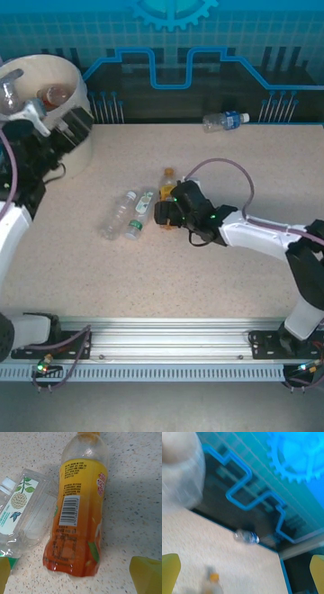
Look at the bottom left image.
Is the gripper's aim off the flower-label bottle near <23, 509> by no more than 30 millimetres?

No

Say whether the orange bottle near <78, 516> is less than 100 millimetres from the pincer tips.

Yes

